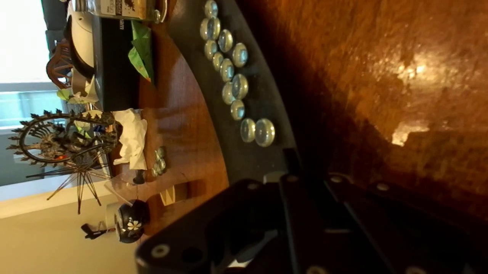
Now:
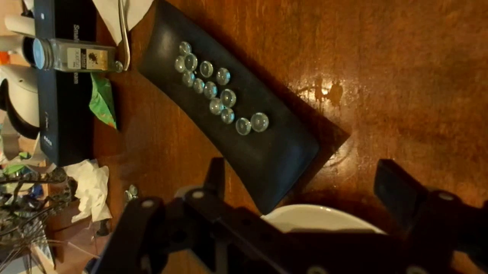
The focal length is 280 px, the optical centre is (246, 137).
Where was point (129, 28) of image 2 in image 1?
out of view
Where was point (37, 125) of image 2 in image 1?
[92, 65]
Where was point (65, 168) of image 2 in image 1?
[113, 112]
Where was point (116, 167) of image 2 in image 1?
[154, 122]
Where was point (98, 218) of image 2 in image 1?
[134, 167]
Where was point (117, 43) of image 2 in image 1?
out of view
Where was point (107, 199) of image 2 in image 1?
[144, 151]
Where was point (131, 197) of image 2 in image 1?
[158, 158]
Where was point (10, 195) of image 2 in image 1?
[63, 128]
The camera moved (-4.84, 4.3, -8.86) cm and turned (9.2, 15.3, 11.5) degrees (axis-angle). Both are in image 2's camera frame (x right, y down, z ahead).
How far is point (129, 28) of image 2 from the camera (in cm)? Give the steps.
In image 1: out of view, so can't triangulate
Estimated depth ≈ 42.7 cm
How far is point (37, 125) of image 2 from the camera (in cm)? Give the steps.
In image 1: (92, 65)
Lens distortion: small
Corrected for the turn = (92, 65) rotated by (-9.2, -15.3, -11.5) degrees = (-30, 147)
Parallax in x = -30 − 37 = -67 px
Pixels from centre = -30 − 246 = -276 px
Depth = (focal length × move right − pixels from centre × move ahead) / parallax = (280 × (-4.84) − (-276) × (-8.86)) / (-67) = (-1355.2 − 2445.36) / (-67) = -3800.56 / (-67) = 56.7 cm
